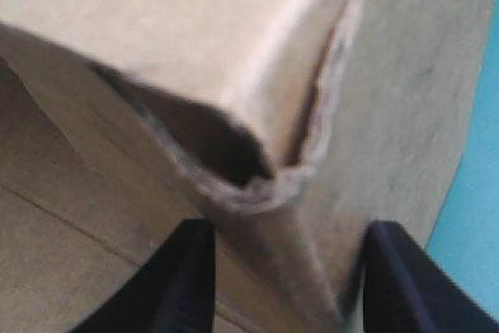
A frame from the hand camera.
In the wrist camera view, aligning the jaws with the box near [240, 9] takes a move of 1cm to the left and 6cm up.
